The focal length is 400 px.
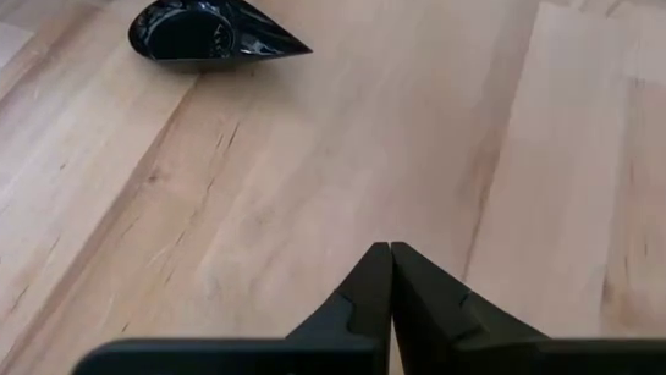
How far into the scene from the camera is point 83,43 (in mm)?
205

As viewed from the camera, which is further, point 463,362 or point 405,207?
point 405,207

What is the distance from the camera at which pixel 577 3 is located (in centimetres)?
19.4

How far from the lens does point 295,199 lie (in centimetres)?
15.9

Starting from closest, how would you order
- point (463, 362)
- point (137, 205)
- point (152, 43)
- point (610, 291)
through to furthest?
point (463, 362), point (610, 291), point (137, 205), point (152, 43)

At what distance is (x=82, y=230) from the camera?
160mm

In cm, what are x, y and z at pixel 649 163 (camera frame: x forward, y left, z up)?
(15.3, -13.0, 1.0)

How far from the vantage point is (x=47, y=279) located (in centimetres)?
15.2

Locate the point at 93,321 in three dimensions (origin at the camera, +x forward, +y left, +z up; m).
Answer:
(0.144, 0.085, -0.048)

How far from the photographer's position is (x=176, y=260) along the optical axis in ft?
0.497

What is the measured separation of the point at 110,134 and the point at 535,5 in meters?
0.212

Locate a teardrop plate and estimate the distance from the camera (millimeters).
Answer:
(213, 29), 185 millimeters

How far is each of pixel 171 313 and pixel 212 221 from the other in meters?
0.036

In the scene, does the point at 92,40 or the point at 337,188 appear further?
the point at 92,40

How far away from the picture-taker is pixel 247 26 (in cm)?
17.6

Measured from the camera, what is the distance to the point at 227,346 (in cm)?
3.6

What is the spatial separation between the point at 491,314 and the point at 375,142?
0.369ft

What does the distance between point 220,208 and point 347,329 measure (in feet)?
0.363
